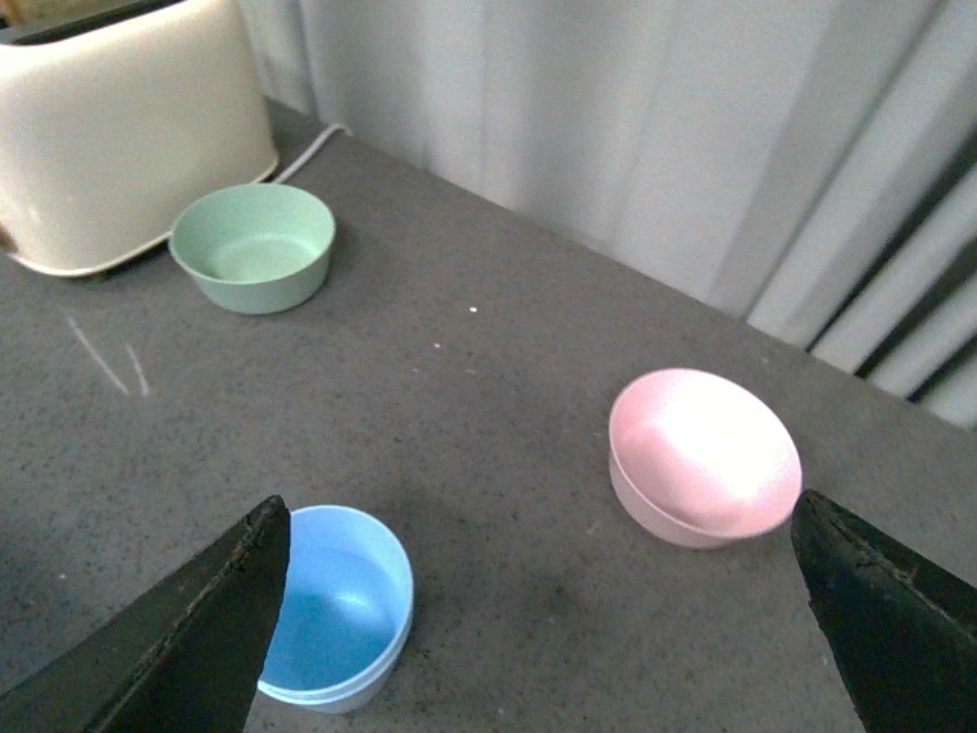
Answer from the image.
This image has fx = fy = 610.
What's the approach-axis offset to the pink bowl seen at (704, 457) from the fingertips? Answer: That'd be 25.6 cm.
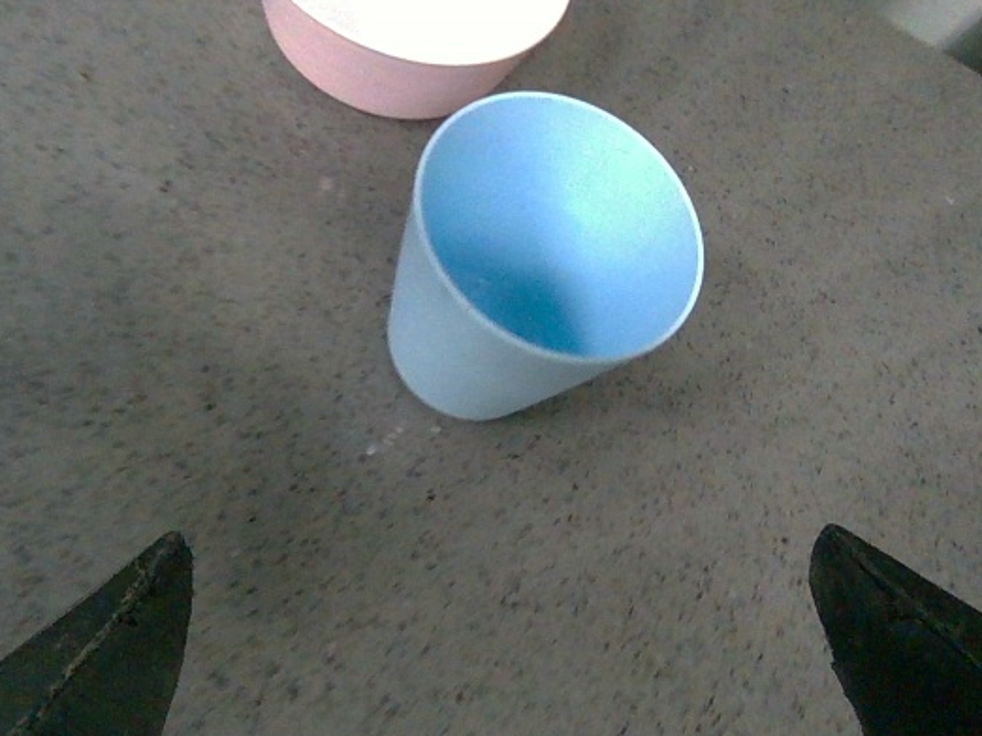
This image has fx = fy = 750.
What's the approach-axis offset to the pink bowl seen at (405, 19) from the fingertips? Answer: That'd be 26.1 cm.
